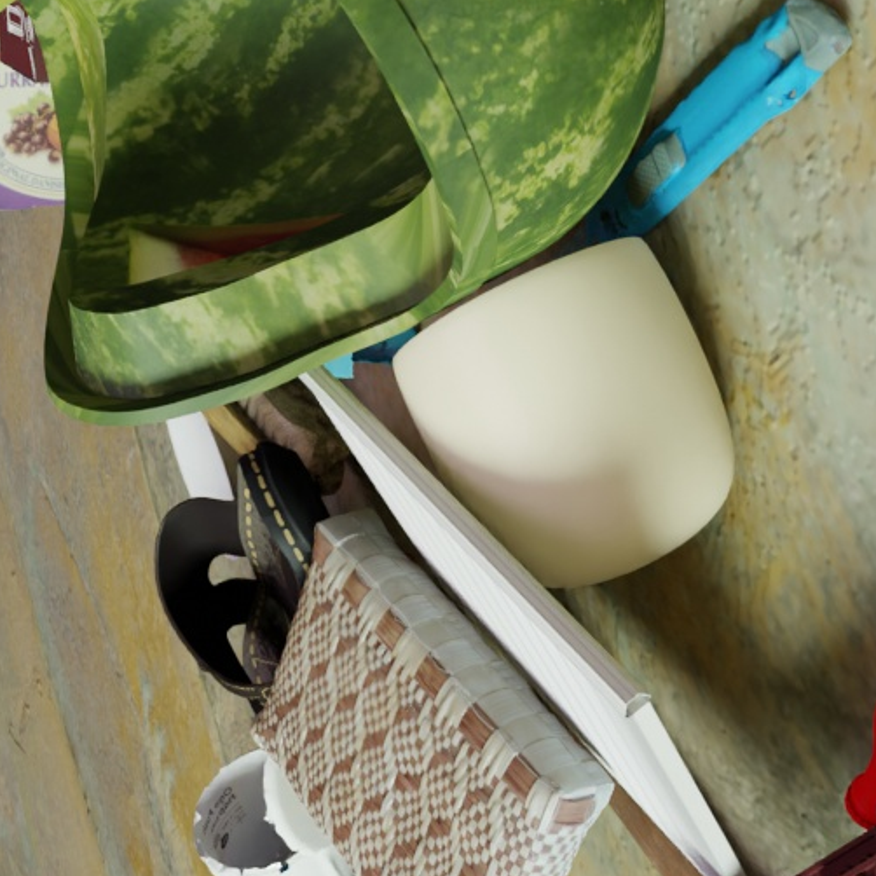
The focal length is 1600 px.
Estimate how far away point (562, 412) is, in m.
0.50
